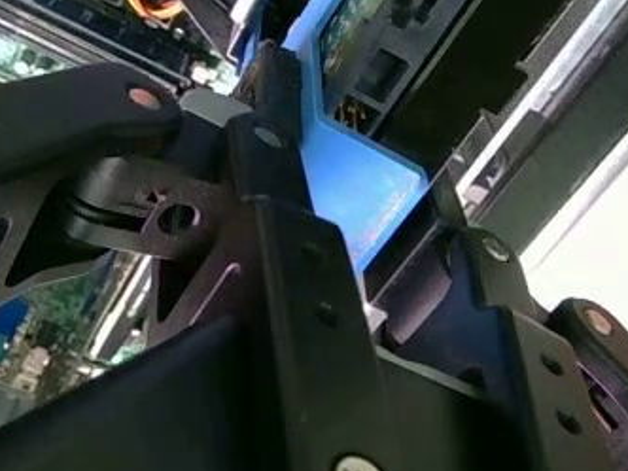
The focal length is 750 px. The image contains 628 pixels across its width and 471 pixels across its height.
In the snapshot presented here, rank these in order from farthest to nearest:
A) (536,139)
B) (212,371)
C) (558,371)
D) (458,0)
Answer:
(536,139), (458,0), (558,371), (212,371)

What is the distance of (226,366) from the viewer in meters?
0.08

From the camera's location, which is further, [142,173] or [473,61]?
[473,61]

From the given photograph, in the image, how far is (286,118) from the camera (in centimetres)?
12.5

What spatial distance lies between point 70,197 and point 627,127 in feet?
0.51

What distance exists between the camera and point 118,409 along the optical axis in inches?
2.66

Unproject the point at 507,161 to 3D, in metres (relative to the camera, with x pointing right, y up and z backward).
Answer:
(0.054, 0.021, -0.208)

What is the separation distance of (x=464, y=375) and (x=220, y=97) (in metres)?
0.06

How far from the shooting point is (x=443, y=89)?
13.7cm

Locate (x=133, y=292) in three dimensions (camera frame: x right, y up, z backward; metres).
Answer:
(-0.082, -0.025, -0.339)

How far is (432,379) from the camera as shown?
3.69 inches

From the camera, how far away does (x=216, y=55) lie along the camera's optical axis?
1.128 ft

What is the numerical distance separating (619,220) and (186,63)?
0.846 feet

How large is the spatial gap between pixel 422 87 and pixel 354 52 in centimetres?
1.4

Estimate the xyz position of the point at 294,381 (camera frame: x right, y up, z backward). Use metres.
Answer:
(-0.002, -0.013, -0.071)

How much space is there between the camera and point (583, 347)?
0.385 ft

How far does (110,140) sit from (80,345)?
367 mm

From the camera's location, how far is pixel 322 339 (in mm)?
78

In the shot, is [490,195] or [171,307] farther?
[490,195]

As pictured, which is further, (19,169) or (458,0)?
(458,0)

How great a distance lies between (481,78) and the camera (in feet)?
0.44

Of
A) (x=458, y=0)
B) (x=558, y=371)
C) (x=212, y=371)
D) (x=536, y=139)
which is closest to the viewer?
(x=212, y=371)

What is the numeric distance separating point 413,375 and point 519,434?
0.01 meters
